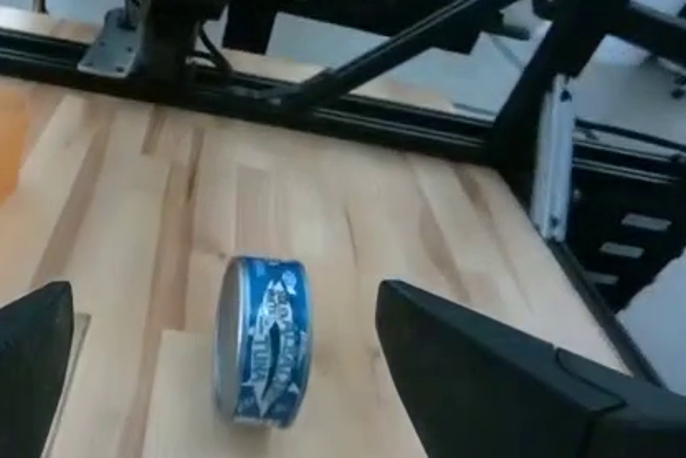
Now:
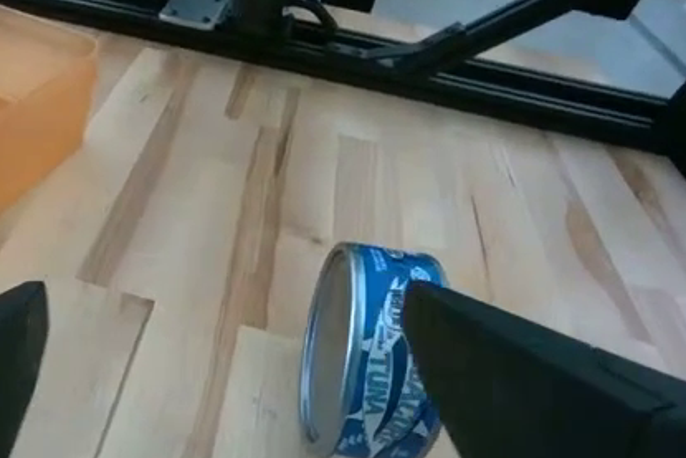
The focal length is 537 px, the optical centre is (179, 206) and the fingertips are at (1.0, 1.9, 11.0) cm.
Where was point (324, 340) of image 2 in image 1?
[226, 332]
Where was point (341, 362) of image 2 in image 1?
[235, 346]
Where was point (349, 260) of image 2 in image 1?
[238, 269]
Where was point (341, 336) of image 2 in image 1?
[234, 327]
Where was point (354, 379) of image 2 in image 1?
[244, 356]
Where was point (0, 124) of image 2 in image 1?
out of view
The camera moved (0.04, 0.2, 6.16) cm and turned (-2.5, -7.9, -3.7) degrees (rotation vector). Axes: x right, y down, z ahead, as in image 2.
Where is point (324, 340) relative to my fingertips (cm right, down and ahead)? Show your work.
Same point in image 1: (226, 332)
Lens distortion: small
Without the rotation = (226, 332) rotated by (2.5, 7.9, 3.7) degrees = (293, 315)
Disparity in x = 293 - 324 = -31 px
Pixels from centre = 293 - 179 = 114 px
Depth = (focal length × move right - pixels from centre × move ahead) / disparity = (537 × 0.04 - 114 × 6.16) / (-31) = (21.48 - 702.24) / (-31) = -680.76 / (-31) = 22.0 cm
Right of the camera = (x - centre x) × depth / focal length = (324 - 179) × 22.0 / 537 = 5.9 cm
Down from the camera = (y - centre y) × depth / focal length = (340 - 206) × 22.0 / 537 = 5.5 cm
Offset = (right, down, depth) - fingertips = (5.9, 5.5, 22.0) - (1.0, 1.9, 11.0) = (4.9, 3.6, 11.0) cm
Would closing now pinch that exact spot? no
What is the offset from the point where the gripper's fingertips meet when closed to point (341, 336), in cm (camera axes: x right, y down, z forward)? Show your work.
Same point in image 1: (234, 327)
Lens distortion: small
Without the rotation = (234, 327) rotated by (2.5, 7.9, 3.7) degrees = (302, 311)
Disparity in x = 302 - 341 = -39 px
Pixels from centre = 302 - 179 = 123 px
Depth = (focal length × move right - pixels from centre × move ahead) / disparity = (537 × 0.04 - 123 × 6.16) / (-39) = (21.48 - 757.68) / (-39) = -736.2 / (-39) = 18.9 cm
Right of the camera = (x - centre x) × depth / focal length = (341 - 179) × 18.9 / 537 = 5.7 cm
Down from the camera = (y - centre y) × depth / focal length = (336 - 206) × 18.9 / 537 = 4.6 cm
Offset = (right, down, depth) - fingertips = (5.7, 4.6, 18.9) - (1.0, 1.9, 11.0) = (4.7, 2.7, 7.9) cm
Would closing now pinch that exact spot? no
